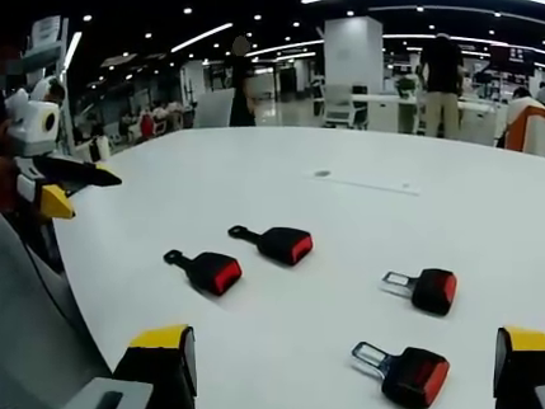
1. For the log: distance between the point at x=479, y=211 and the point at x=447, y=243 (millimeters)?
Estimated: 153 mm.
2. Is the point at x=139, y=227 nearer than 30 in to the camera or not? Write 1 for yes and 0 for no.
1
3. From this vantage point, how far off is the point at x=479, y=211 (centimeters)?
I'd estimate 40.9 cm.
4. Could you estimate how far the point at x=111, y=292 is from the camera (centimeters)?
Somewhere near 36.3 cm.
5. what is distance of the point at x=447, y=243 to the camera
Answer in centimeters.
It's about 34.6 cm away.
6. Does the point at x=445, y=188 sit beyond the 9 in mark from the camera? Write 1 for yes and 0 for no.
1
